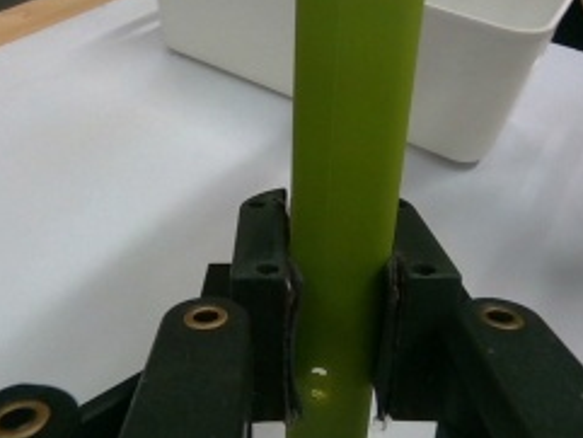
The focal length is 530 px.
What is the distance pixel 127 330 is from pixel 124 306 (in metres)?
0.014

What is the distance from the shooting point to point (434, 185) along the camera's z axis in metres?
0.327

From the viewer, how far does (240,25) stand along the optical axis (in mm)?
358

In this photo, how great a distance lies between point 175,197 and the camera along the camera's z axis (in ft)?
0.986

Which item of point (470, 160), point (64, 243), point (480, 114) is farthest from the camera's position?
point (470, 160)

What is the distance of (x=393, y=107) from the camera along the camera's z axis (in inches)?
2.97

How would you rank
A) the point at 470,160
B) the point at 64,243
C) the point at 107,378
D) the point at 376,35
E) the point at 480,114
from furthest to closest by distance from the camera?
the point at 470,160
the point at 480,114
the point at 64,243
the point at 107,378
the point at 376,35

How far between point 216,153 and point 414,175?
0.411 feet

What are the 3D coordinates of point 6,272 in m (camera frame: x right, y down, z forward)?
(-0.141, 0.026, 0.253)

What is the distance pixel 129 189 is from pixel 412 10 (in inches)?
10.10

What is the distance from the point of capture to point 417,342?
82 millimetres

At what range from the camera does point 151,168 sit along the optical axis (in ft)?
1.040

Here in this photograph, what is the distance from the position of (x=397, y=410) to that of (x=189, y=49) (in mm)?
366

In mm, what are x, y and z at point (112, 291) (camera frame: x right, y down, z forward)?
(-87, 35, 251)

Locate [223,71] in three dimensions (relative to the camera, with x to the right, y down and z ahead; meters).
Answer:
(-0.052, -0.112, 0.398)

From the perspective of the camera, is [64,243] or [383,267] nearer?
[383,267]

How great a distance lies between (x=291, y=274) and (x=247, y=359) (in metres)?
0.020

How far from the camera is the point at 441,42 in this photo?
11.40 inches

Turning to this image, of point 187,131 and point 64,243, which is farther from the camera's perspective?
point 187,131

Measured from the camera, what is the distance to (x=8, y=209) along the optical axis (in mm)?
284

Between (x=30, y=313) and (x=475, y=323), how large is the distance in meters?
0.222

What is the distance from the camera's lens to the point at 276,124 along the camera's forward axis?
359 millimetres

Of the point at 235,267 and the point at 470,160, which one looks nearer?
the point at 235,267
